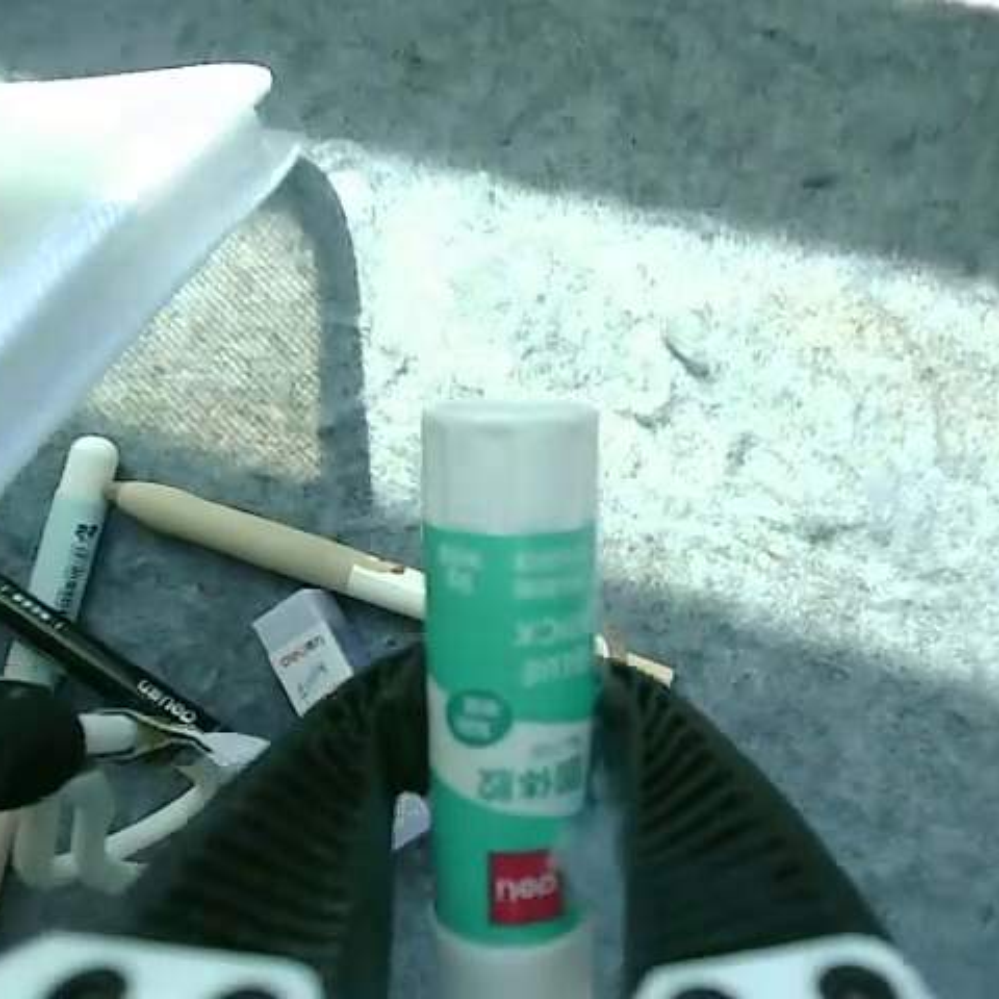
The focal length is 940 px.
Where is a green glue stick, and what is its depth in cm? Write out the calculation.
Location: (506, 540)
Opposite edges: (427, 700), (594, 700)
Size in the image = 594 - 427 = 167 px
Real size ≈ 2.0 cm
Depth = focal length * real size / size in the image = 940 * 2.0 / 167 = 11.3 cm
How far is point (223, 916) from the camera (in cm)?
8.1
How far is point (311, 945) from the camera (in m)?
0.080
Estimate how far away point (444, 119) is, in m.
0.240
